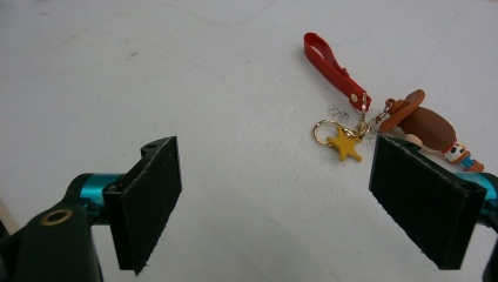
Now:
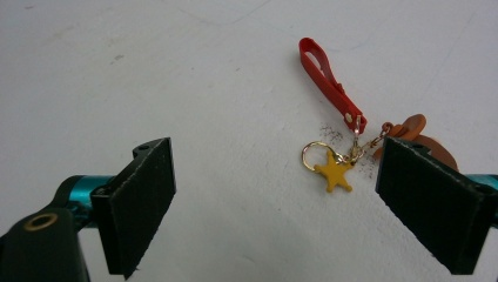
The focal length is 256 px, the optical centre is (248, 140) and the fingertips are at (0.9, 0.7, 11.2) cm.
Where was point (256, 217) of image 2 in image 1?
[275, 186]
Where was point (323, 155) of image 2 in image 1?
[333, 131]
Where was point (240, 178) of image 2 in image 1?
[257, 153]
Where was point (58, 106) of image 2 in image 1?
[78, 97]
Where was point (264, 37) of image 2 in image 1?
[270, 34]
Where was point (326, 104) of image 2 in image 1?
[331, 89]
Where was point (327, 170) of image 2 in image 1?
[338, 142]
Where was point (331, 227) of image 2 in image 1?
[346, 191]
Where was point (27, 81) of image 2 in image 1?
[47, 77]
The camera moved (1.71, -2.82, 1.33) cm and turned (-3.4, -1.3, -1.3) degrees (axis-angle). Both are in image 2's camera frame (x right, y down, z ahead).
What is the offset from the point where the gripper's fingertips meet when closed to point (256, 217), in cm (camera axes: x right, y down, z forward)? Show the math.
Match in image 1: (275, 186)
Lens distortion: small
Corrected for the turn = (275, 186) rotated by (3.4, 1.3, 1.3) degrees = (280, 171)
Disparity in y = 171 - 217 = -46 px
Pixels from centre = 171 - 140 = 31 px
Depth = (focal length · move down - pixels from centre · move ahead) / disparity = (256 · (-2.82) - 31 · 1.33) / (-46) = (-721.92 - 41.23) / (-46) = -763.15 / (-46) = 16.6 cm
Right of the camera = (x - centre x) · depth / focal length = (256 - 248) · 16.6 / 256 = 0.5 cm
Down from the camera = (y - centre y) · depth / focal length = (217 - 140) · 16.6 / 256 = 5.0 cm
Offset = (right, down, depth) - fingertips = (0.5, 5.0, 16.6) - (0.9, 0.7, 11.2) = (-0.4, 4.3, 5.4) cm
Between the fingers? no
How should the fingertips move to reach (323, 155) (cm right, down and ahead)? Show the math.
Match in image 1: (333, 131)
Lens distortion: small
Corrected for the turn = (333, 131) rotated by (3.4, 1.3, 1.3) degrees = (340, 118)
Disparity in y = 118 - 155 = -37 px
Pixels from centre = 118 - 140 = -22 px
Depth = (focal length · move down - pixels from centre · move ahead) / disparity = (256 · (-2.82) - (-22) · 1.33) / (-37) = (-721.92 - (-29.26)) / (-37) = -692.66 / (-37) = 18.7 cm
Right of the camera = (x - centre x) · depth / focal length = (323 - 248) · 18.7 / 256 = 5.5 cm
Down from the camera = (y - centre y) · depth / focal length = (155 - 140) · 18.7 / 256 = 1.1 cm
Offset = (right, down, depth) - fingertips = (5.5, 1.1, 18.7) - (0.9, 0.7, 11.2) = (4.6, 0.4, 7.5) cm
Between the fingers? no
